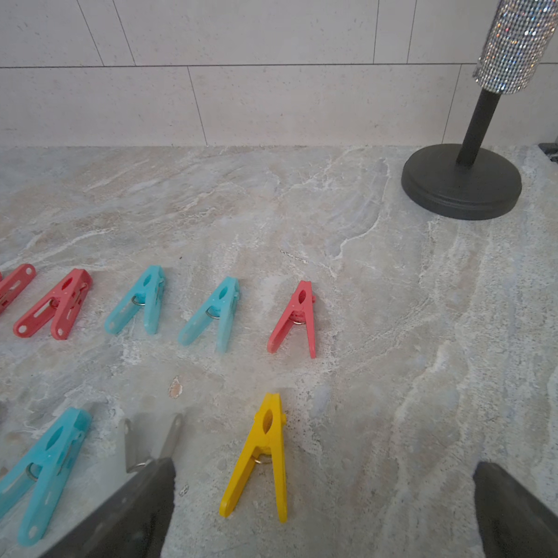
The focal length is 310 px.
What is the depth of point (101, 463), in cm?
16.2
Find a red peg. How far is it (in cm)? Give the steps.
Location: (58, 305)
Edge pixels: (44, 296), (72, 326)
Apparent size = √((72 − 44)² + (326 − 296)²) = 41 px
Physical size ≈ 2.9 cm
Depth = focal length × physical size / apparent size = 310 × 2.9 / 41 = 21.9 cm
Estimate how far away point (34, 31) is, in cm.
34.1
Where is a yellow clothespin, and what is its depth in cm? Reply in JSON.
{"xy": [266, 435], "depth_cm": 15.9}
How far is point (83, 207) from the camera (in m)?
0.314
